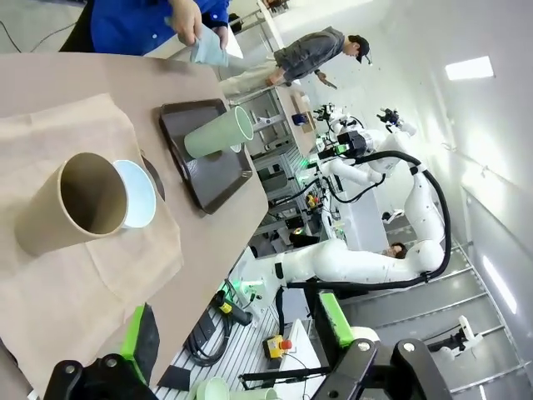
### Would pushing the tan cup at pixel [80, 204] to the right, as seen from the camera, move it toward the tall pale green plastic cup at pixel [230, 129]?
yes

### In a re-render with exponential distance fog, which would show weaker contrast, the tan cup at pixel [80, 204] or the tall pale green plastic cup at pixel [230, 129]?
the tall pale green plastic cup

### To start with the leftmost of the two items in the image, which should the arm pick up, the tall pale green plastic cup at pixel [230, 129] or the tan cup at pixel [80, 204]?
the tan cup

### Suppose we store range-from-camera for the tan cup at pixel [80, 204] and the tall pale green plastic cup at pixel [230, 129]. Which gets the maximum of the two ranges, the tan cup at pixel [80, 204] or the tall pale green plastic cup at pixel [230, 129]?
the tall pale green plastic cup

